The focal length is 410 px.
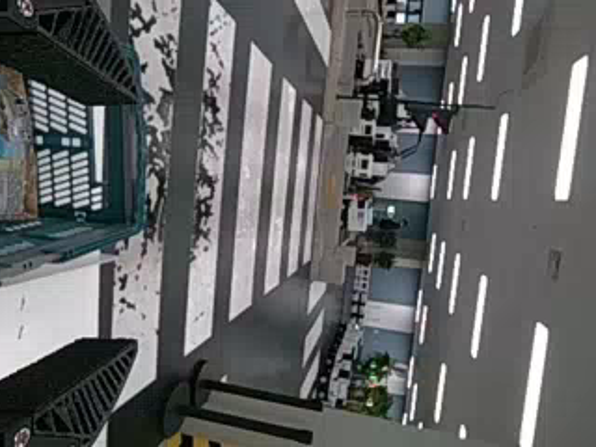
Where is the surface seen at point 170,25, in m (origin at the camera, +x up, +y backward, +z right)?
(1.011, -2.027, -0.650)

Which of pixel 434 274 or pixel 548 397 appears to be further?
pixel 434 274

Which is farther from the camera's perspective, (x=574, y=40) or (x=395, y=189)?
(x=395, y=189)

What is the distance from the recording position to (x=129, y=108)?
42.9cm

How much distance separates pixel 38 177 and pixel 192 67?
201.6 cm

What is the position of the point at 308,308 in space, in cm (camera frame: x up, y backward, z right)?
(-144.9, -691.6, 17.0)

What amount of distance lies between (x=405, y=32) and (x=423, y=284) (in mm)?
8511

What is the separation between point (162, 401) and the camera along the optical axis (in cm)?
238.4

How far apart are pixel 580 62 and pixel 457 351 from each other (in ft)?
17.497

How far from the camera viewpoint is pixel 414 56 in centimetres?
1404.6

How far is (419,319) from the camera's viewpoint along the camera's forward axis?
1313.0 cm

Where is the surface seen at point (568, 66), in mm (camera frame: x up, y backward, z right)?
(1503, -3852, 2579)

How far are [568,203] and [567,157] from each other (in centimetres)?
42.8

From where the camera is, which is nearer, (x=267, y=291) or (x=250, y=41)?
(x=250, y=41)

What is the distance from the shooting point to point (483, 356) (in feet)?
18.385

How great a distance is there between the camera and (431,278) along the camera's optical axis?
11779mm

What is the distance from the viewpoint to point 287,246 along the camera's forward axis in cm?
495.8

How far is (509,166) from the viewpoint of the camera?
5.460 metres

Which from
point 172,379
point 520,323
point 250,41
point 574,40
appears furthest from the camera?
point 520,323

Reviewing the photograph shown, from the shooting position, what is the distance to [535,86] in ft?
15.661

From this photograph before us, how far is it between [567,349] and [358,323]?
450.33 inches

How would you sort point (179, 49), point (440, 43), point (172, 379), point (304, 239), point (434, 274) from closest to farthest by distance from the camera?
point (179, 49) → point (172, 379) → point (304, 239) → point (434, 274) → point (440, 43)

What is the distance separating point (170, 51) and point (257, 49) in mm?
1355
